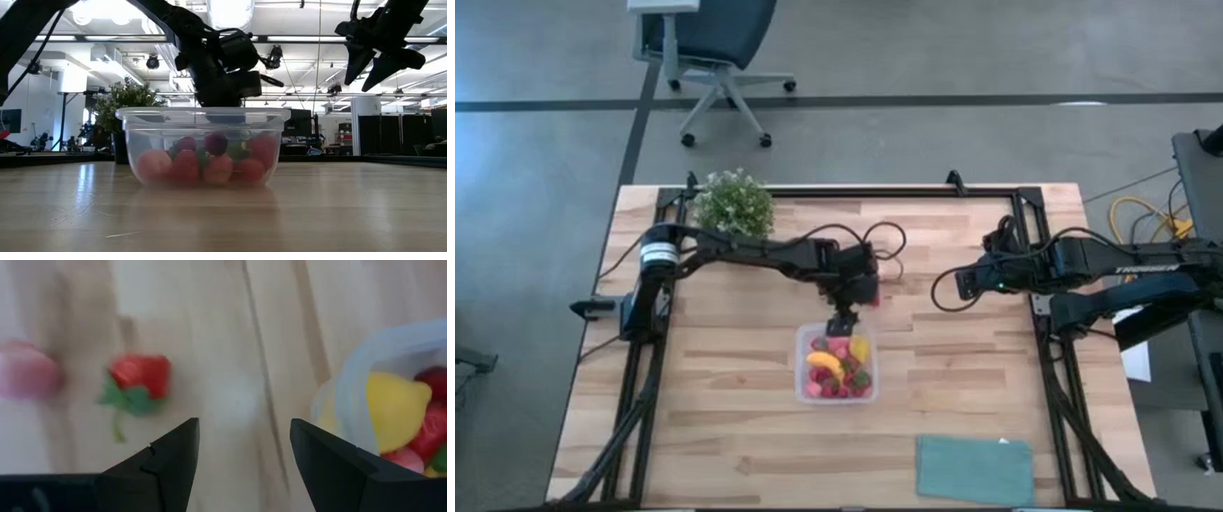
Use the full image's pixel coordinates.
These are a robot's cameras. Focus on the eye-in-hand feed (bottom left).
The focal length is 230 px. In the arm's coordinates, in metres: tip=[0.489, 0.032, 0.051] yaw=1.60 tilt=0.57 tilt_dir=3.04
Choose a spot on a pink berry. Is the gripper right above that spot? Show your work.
Pink berry: at (25, 380)
Where the gripper would land: (237, 429)
Error right in the image ≈ -0.109 m
Error up in the image ≈ 0.022 m
Image right, in the arm's axes = (cos(yaw), sin(yaw)) = (cos(1.60), sin(1.60)) = (-0.029, 1.000)
Image up, in the arm's axes = (-sin(yaw), cos(yaw)) = (-1.000, -0.029)
Move = error right × image right + error up × image up = -0.109 × (-0.029, 1.000) + 0.022 × (-1.000, -0.029) = (-0.019, -0.110) m
Target = tip + move = (0.489, 0.032) + (-0.019, -0.110) = (0.470, -0.078) m
Distance to move = √((-0.019)² + (-0.110)²) = 0.112 m
Lined up (within 0.02 m)? 0.112 ≥ 0.02, so no
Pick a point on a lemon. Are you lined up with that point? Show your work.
Lemon: at (395, 406)
Where the gripper would land: (237, 429)
Error right in the image ≈ 0.072 m
Error up in the image ≈ 0.010 m
Image right, in the arm's axes = (cos(yaw), sin(yaw)) = (cos(1.60), sin(1.60)) = (-0.029, 1.000)
Image up, in the arm's axes = (-sin(yaw), cos(yaw)) = (-1.000, -0.029)
Move = error right × image right + error up × image up = 0.072 × (-0.029, 1.000) + 0.010 × (-1.000, -0.029) = (-0.012, 0.072) m
Target = tip + move = (0.489, 0.032) + (-0.012, 0.072) = (0.477, 0.104) m
Distance to move = √((-0.012)² + 0.072²) = 0.073 m
Lined up (within 0.02 m)? 0.073 ≥ 0.02, so no
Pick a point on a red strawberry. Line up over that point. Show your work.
Red strawberry: at (139, 375)
Where the gripper would land: (237, 429)
Error right in the image ≈ -0.053 m
Error up in the image ≈ 0.026 m
Image right, in the arm's axes = (cos(yaw), sin(yaw)) = (cos(1.60), sin(1.60)) = (-0.029, 1.000)
Image up, in the arm's axes = (-sin(yaw), cos(yaw)) = (-1.000, -0.029)
Move = error right × image right + error up × image up = -0.053 × (-0.029, 1.000) + 0.026 × (-1.000, -0.029) = (-0.024, -0.054) m
Target = tip + move = (0.489, 0.032) + (-0.024, -0.054) = (0.465, -0.022) m
Distance to move = √((-0.024)² + (-0.054)²) = 0.059 m
Lined up to begin with (within 0.02 m)? 0.059 ≥ 0.02, so no
